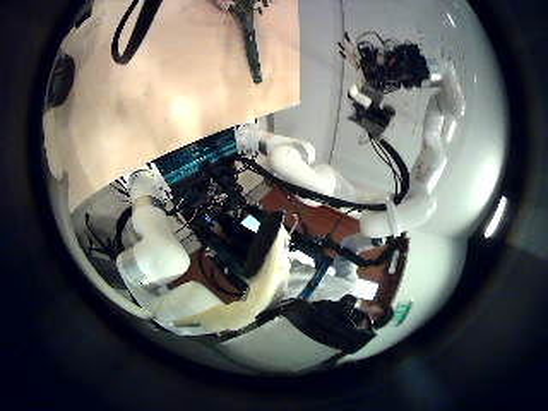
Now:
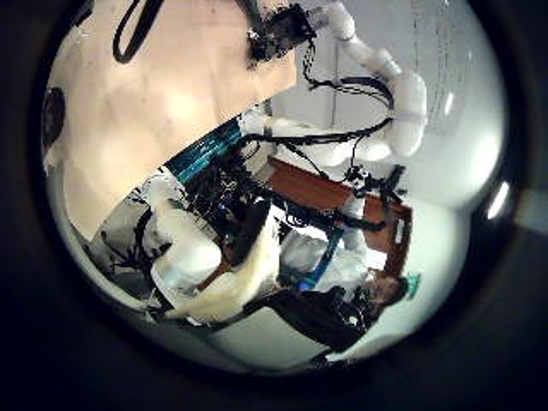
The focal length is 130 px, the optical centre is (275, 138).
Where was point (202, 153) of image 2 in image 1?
[194, 158]
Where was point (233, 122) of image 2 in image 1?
[230, 132]
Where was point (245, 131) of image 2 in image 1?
[241, 144]
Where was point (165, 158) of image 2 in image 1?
[156, 154]
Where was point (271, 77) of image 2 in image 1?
[274, 94]
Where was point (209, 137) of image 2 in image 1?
[203, 143]
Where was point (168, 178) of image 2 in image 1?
[155, 176]
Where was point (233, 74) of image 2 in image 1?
[235, 85]
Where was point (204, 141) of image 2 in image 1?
[198, 146]
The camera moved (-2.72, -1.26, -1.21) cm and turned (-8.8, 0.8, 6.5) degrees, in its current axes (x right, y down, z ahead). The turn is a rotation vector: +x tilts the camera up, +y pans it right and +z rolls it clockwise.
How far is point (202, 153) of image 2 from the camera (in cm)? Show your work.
Same point in image 1: (194, 158)
Lens distortion: too large to triangulate
Depth by eye ≈ 44.8 cm
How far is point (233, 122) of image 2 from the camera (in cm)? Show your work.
Same point in image 1: (230, 132)
Lens distortion: small
With the camera's turn undone = (230, 132) rotated by (8.8, -0.8, -6.5) degrees = (226, 117)
Disparity in x = 226 − 233 = -7 px, too small to triangulate
Depth by eye ≈ 52.1 cm
